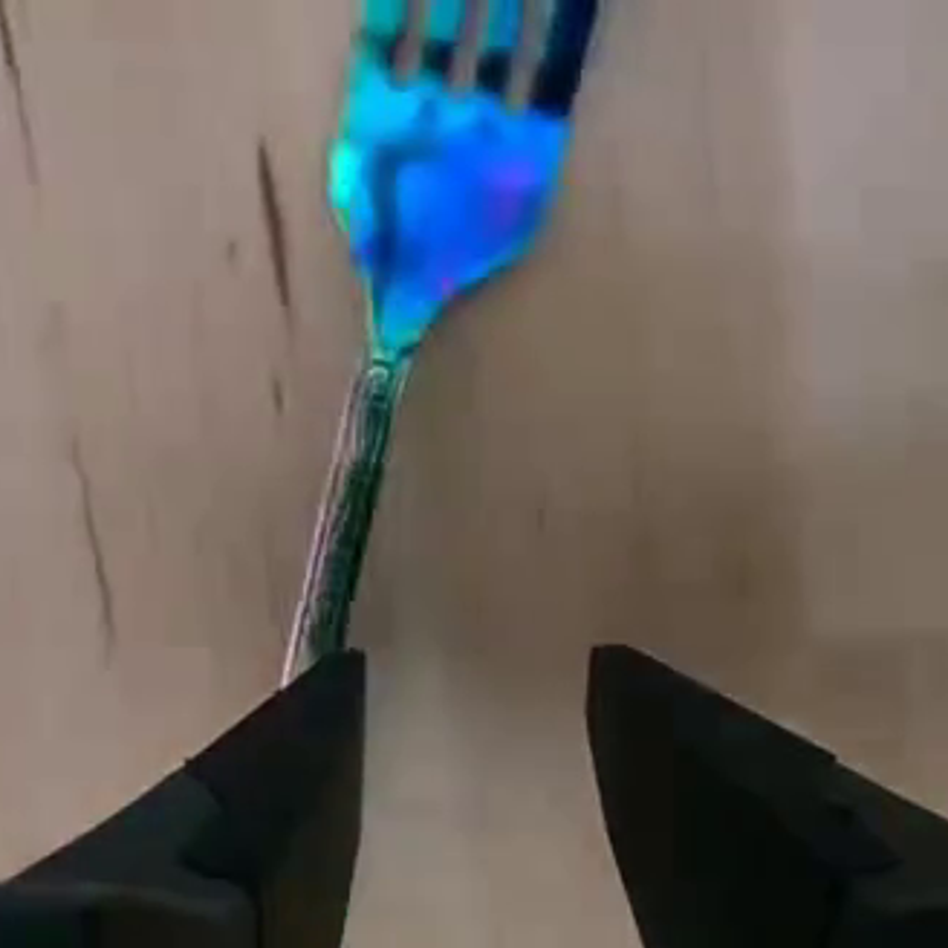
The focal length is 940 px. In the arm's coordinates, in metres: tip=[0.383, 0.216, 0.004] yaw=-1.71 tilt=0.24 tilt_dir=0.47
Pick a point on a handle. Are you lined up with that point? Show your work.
Handle: at (342, 550)
Where the gripper would land: (491, 685)
Error right in the picture ≈ -0.017 m
Error up in the picture ≈ 0.017 m
Picture right, in the arm's axes = (cos(yaw), sin(yaw)) = (cos(-1.71), sin(-1.71)) = (-0.139, -0.990)
Picture up, in the arm's axes = (-sin(yaw), cos(yaw)) = (0.990, -0.139)
Move = error right × picture right + error up × picture up = -0.017 × (-0.139, -0.990) + 0.017 × (0.990, -0.139) = (0.019, 0.014) m
Target = tip + move = (0.383, 0.216) + (0.019, 0.014) = (0.402, 0.230) m
Distance to move = √(0.019² + 0.014²) = 0.024 m
Lined up (within 0.02 m)? 0.024 ≥ 0.02, so no
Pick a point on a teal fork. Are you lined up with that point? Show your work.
Teal fork: at (440, 174)
Where the gripper would land: (491, 685)
Error right in the picture ≈ -0.005 m
Error up in the picture ≈ 0.058 m
Picture right, in the arm's axes = (cos(yaw), sin(yaw)) = (cos(-1.71), sin(-1.71)) = (-0.139, -0.990)
Picture up, in the arm's axes = (-sin(yaw), cos(yaw)) = (0.990, -0.139)
Move = error right × picture right + error up × picture up = -0.005 × (-0.139, -0.990) + 0.058 × (0.990, -0.139) = (0.058, -0.003) m
Target = tip + move = (0.383, 0.216) + (0.058, -0.003) = (0.441, 0.213) m
Distance to move = √(0.058² + (-0.003)²) = 0.058 m
Lined up (within 0.02 m)? 0.058 ≥ 0.02, so no
